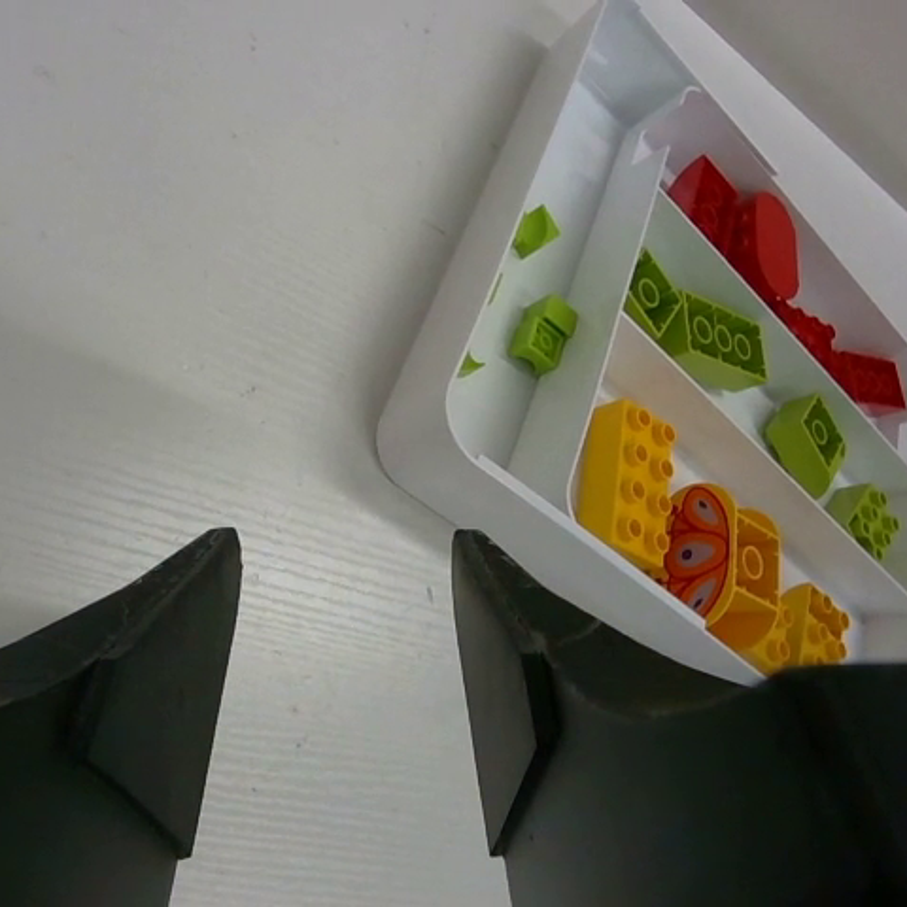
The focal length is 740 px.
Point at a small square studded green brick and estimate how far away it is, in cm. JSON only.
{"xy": [545, 329], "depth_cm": 30.3}
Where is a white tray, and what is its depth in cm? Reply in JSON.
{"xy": [603, 199], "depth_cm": 36.0}
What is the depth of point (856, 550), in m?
0.366
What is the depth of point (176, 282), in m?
0.235
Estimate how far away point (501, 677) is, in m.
0.099
